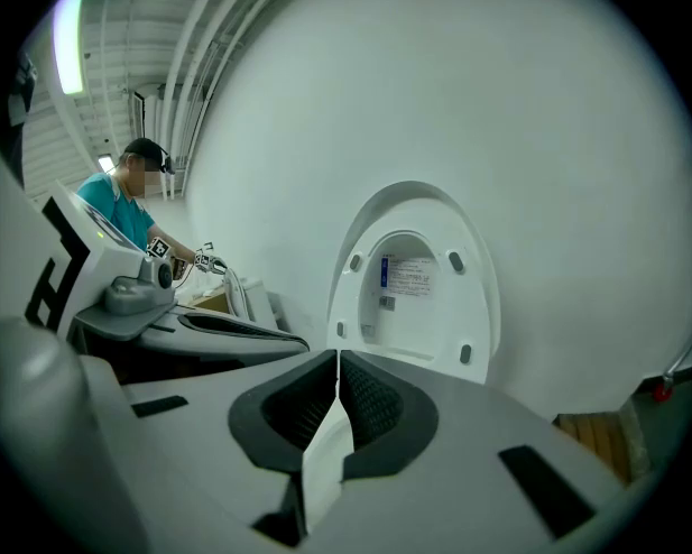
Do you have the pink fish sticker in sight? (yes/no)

no

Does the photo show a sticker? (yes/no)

yes

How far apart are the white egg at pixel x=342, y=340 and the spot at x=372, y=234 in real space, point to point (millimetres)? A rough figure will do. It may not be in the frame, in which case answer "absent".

absent

